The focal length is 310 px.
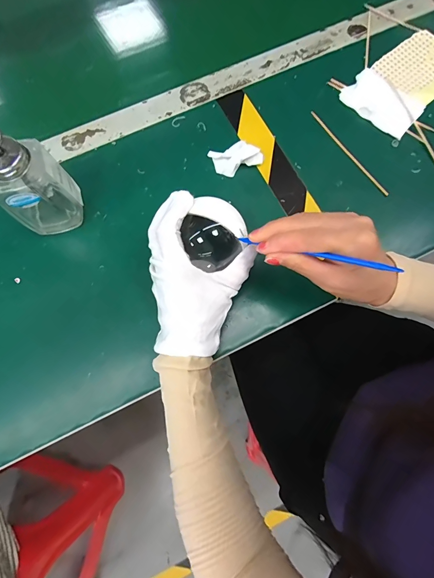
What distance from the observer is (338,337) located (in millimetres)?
494

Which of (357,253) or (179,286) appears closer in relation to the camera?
(357,253)

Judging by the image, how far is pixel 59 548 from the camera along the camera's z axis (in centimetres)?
69.3

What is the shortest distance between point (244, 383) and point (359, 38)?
54.4cm

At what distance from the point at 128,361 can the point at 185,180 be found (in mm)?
222

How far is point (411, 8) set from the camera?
0.450 metres

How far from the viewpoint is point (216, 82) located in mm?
416

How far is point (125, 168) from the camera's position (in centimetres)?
38.1

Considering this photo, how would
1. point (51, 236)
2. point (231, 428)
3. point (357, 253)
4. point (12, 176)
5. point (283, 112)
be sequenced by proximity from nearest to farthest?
point (357, 253)
point (12, 176)
point (51, 236)
point (283, 112)
point (231, 428)

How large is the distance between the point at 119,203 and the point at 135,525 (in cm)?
105.5

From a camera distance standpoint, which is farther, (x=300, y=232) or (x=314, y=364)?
(x=314, y=364)

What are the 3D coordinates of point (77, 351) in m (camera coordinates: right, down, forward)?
(-0.147, 0.066, 0.326)

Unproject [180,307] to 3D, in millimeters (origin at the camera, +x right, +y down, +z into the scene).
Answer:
(-32, 16, 268)

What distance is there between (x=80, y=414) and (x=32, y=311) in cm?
12.0

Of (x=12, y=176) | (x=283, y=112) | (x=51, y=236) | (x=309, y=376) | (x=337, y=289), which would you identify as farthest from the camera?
(x=309, y=376)

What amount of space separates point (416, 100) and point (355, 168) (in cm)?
12.8

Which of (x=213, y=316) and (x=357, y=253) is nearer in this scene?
(x=357, y=253)

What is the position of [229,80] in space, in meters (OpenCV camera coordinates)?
(0.017, -0.281, 0.416)

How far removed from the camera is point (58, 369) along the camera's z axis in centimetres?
32.0

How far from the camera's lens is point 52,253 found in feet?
1.158

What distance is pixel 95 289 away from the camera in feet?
1.120

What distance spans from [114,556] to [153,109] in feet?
3.890

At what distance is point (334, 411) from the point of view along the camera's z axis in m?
0.472
